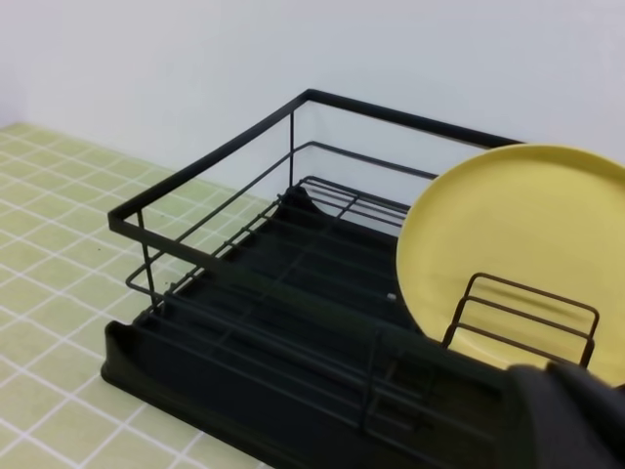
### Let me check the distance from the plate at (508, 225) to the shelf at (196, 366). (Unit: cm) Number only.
24.8

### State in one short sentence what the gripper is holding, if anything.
The gripper doesn't appear to be holding anything.

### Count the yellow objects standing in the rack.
One

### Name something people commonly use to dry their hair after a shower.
A towel

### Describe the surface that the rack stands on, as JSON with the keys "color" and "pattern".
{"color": "pale yellow-green", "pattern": "grid of white lines"}

